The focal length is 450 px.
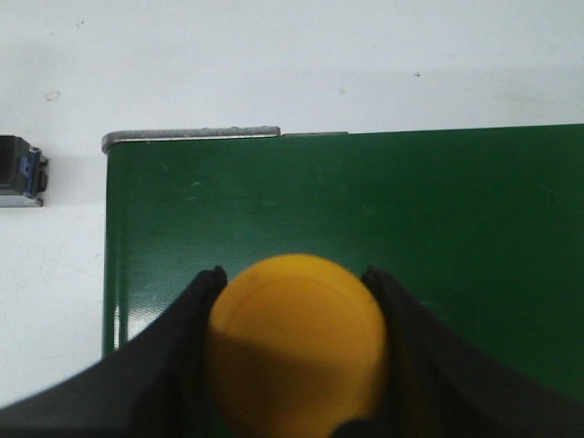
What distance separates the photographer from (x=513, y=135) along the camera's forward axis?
222 mm

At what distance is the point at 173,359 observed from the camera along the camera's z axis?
0.078 meters

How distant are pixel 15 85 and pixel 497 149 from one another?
0.915 feet

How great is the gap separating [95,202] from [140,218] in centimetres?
8.6

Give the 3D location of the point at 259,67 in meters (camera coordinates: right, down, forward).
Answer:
(-0.022, -0.088, 0.299)

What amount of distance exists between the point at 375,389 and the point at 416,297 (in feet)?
0.345

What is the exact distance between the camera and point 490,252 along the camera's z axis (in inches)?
8.03

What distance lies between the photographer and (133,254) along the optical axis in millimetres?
188

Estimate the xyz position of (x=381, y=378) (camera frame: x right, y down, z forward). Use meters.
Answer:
(0.019, 0.039, 0.097)

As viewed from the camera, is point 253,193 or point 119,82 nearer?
point 253,193

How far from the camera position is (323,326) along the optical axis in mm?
99

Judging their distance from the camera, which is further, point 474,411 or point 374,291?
point 374,291

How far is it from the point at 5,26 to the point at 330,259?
0.848ft

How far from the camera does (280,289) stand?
10.1 centimetres

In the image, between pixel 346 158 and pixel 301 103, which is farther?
pixel 301 103

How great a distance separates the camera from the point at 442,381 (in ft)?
0.244

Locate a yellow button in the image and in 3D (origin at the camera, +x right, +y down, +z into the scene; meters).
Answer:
[297, 351], at (0.001, 0.033, 0.097)

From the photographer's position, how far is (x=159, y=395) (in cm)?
7.1
